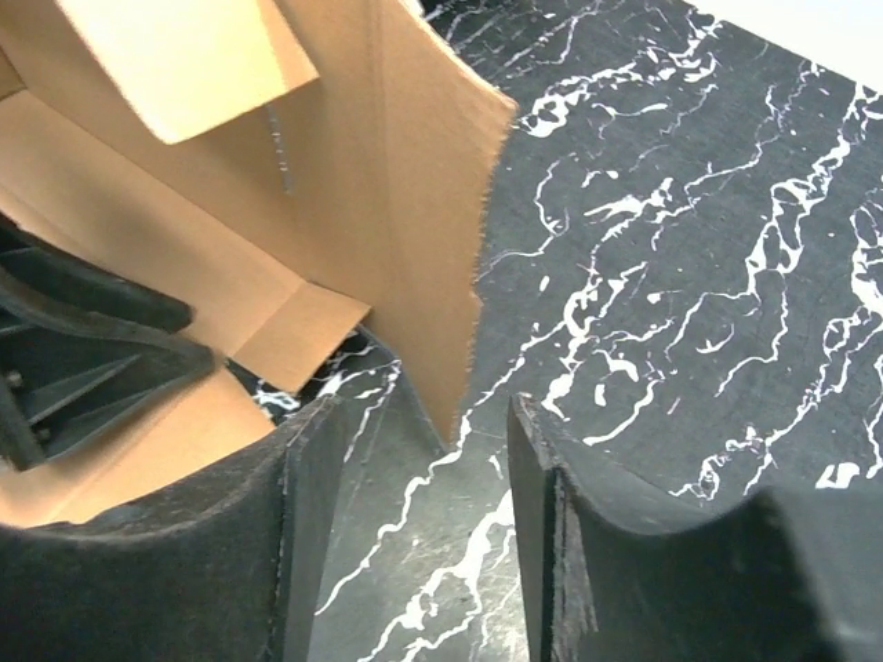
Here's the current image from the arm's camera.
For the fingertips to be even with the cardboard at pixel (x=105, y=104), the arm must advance 0.22 m.
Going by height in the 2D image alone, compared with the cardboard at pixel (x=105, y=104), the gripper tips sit lower.
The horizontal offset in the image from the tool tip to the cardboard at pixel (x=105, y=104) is 0.18 m left.
